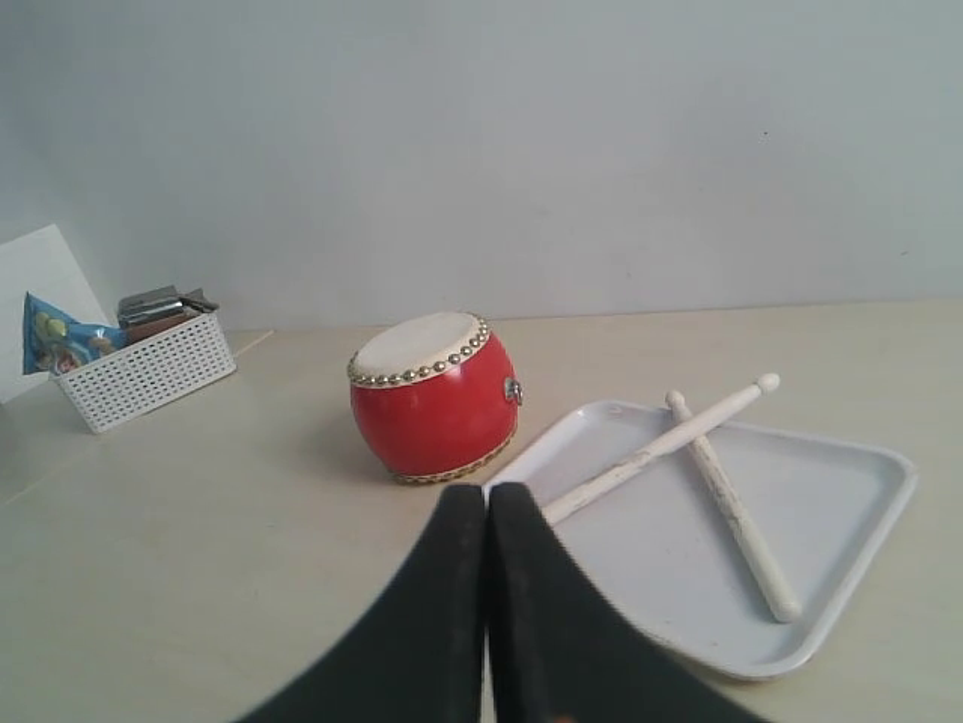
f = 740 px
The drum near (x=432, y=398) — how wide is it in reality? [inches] approximately 5.5 inches
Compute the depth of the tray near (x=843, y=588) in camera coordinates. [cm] approximately 38.4 centimetres
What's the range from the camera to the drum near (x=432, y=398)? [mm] approximately 578 millimetres
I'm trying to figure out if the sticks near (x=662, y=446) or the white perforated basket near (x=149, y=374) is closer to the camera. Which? the sticks
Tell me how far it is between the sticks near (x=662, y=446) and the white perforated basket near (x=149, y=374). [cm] approximately 75.6 centimetres
